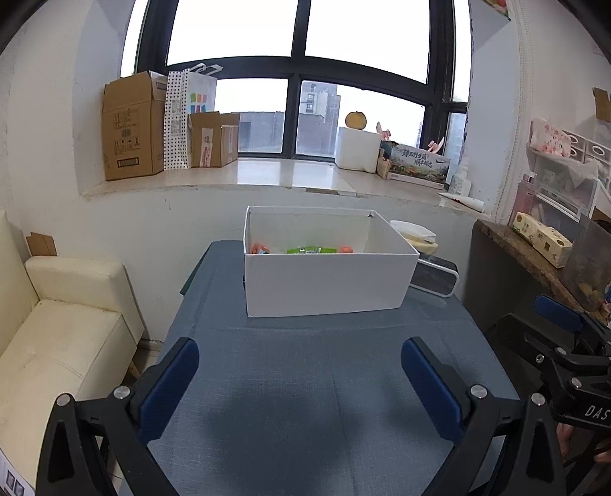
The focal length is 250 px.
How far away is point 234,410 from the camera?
23.8 centimetres

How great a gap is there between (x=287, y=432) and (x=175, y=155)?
93.2cm

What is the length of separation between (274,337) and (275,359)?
4.3 centimetres

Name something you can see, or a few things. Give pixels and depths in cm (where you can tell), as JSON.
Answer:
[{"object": "blue-grey cloth", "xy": [318, 391], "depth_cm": 27.9}, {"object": "snack packets", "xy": [306, 250]}, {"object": "cream sofa", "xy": [46, 331]}, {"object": "white cardboard box", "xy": [326, 283], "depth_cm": 37.7}]

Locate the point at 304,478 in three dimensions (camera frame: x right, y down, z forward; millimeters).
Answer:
(0, 239, 171)

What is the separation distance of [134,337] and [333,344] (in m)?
0.834

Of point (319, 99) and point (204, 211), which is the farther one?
point (319, 99)

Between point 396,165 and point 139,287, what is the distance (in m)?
1.105

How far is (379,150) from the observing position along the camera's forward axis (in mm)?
958

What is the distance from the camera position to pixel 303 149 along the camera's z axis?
1152mm

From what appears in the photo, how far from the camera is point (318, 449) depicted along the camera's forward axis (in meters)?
0.206

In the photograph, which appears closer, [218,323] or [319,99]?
[218,323]

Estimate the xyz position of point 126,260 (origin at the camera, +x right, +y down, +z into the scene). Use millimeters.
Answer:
(-617, 30, 688)

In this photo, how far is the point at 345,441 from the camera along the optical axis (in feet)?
0.710

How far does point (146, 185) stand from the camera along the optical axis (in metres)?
0.618

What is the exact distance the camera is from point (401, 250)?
1.454 feet

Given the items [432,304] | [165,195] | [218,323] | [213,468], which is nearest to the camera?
[213,468]

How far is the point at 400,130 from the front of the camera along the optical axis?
1122mm
